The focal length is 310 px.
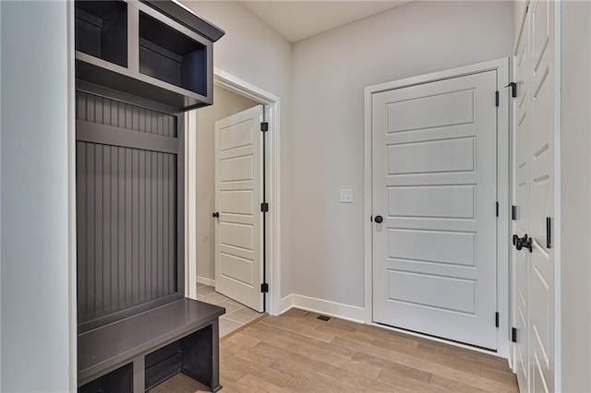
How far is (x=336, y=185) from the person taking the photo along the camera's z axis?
2.88m

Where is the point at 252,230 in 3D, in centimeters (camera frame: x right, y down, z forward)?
(-43, 33, 307)

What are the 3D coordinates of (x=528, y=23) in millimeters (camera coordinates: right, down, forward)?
(1103, -819, 1467)

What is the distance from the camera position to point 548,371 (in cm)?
100

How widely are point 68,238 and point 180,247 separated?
1.55m

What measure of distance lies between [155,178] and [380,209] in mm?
1756

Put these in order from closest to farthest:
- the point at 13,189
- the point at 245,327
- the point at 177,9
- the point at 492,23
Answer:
the point at 13,189
the point at 177,9
the point at 492,23
the point at 245,327

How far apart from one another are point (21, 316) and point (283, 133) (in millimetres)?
2732

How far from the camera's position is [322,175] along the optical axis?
2957 millimetres

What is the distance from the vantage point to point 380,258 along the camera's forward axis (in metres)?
2.64

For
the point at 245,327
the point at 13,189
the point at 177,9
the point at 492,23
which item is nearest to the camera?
the point at 13,189

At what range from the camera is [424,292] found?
2455 millimetres

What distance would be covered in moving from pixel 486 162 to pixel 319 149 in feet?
4.53

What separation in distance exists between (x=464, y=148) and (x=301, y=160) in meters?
1.43

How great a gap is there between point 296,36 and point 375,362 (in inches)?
113

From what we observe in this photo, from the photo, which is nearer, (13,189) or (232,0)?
(13,189)

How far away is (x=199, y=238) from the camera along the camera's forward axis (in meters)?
4.04

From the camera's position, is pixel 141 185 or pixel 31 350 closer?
pixel 31 350

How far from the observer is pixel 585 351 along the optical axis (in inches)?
26.6

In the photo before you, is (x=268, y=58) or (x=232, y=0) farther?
(x=268, y=58)

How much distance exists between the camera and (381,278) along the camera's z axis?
8.66 feet

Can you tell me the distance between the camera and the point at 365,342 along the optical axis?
2.37 meters

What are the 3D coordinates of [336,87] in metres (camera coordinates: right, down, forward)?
(0.38, -1.01, 2.86)
